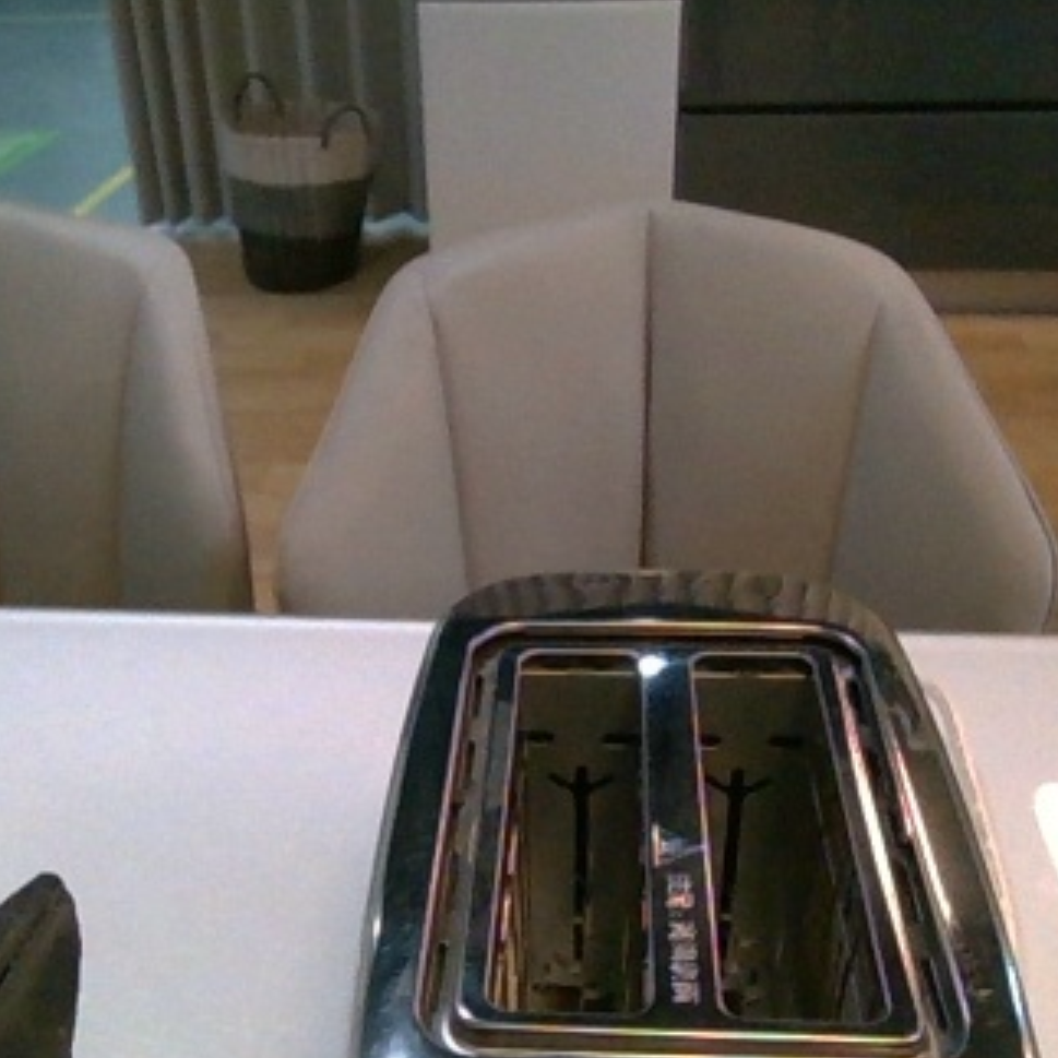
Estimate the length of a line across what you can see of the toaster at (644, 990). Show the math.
Physical span: about 15.0 cm
Edges: (358, 990), (1020, 990)
Span in pixels = 1020 - 358 = 662 px
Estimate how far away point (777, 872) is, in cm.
45.0
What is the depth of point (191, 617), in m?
0.80
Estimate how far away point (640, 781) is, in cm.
38.0
